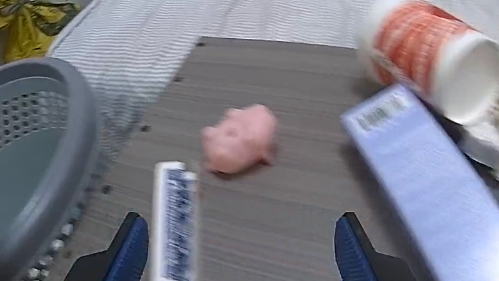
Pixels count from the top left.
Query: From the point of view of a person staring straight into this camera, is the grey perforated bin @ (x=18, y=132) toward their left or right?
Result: Right.
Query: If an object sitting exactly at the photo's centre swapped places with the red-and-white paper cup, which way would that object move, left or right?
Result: Right.
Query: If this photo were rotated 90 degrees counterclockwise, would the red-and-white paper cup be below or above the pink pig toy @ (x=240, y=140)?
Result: Above.
